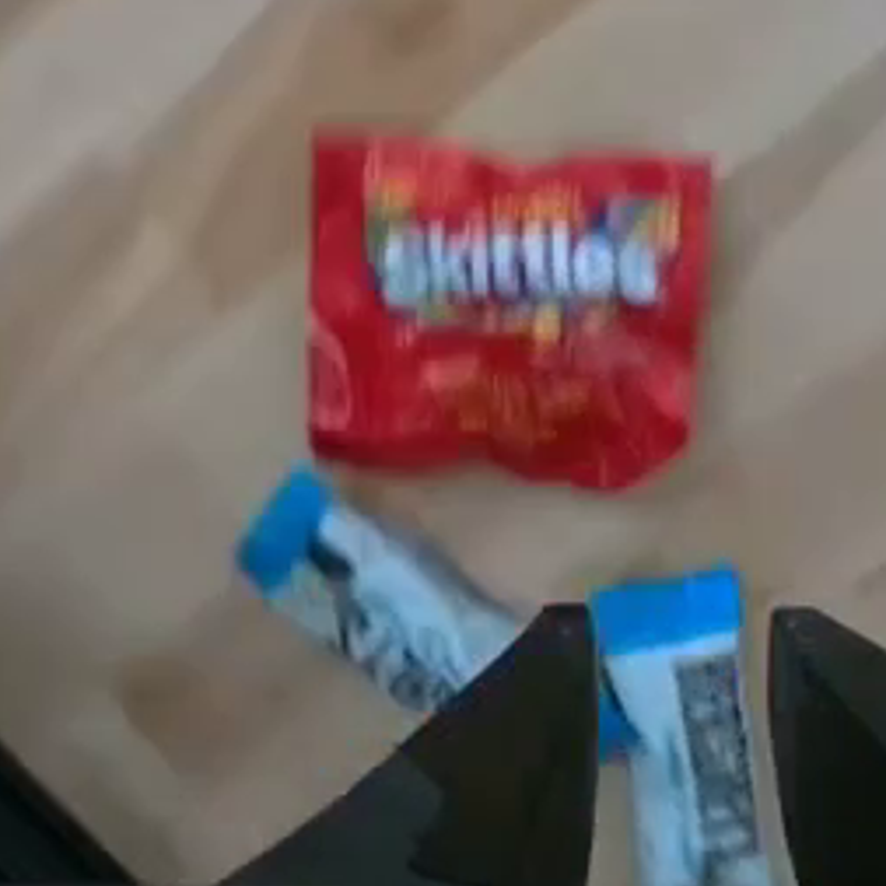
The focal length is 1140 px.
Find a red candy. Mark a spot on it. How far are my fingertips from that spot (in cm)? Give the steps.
Where the fingertips would meet: at (686, 654), depth ≈ 11.0 cm
Red candy: at (499, 306), depth ≈ 23.1 cm
Forward = object depth − fingertip depth = 23.1 − 11.0 = 12.1 cm
Right of the fingertips ≈ -2.7 cm
Down from the fingertips ≈ -4.9 cm
Straight-line distance = √(forward² + right² + down²) = √(12.1² + (-2.7)² + (-4.9)²) = 13.3 cm
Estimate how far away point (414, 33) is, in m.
0.231
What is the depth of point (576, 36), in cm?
23.0
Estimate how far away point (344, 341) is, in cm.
23.8
